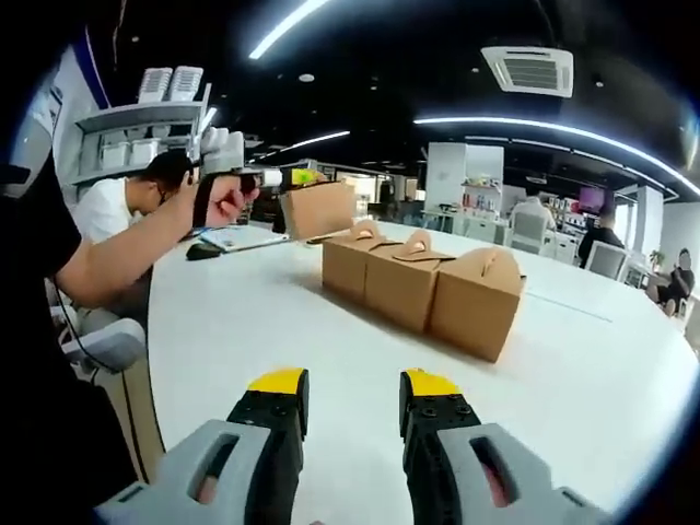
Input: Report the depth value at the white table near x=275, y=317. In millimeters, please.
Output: 289 mm
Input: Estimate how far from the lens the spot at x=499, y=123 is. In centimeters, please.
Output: 290.1 cm
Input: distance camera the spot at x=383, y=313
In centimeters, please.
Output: 30.4 cm
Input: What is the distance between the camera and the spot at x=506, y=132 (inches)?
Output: 124.4 in
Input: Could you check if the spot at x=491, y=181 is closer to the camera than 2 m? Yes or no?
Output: no
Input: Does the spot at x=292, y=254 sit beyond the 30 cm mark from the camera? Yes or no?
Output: yes
